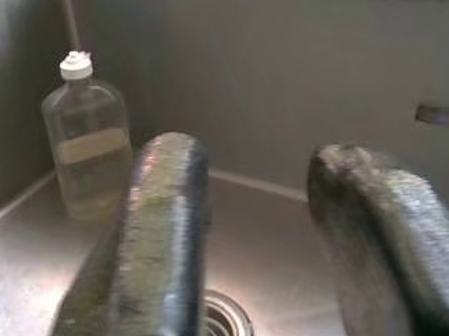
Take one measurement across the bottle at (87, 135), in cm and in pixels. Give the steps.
True size ≈ 7.3 cm
Opposite edges: (51, 144), (127, 126)
Apparent size = √((127 − 51)² + (144 − 126)²) = 78 px
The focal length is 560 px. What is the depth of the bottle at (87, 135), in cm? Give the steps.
Depth = focal length × true size / apparent size = 560 × 7.3 / 78 = 52.4 cm
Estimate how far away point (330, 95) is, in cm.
48.1
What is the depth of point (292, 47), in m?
0.478
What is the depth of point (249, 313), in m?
0.451
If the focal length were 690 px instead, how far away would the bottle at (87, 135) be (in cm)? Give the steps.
Depth = focal length × true size / apparent size = 690 × 7.3 / 78 = 64.6 cm
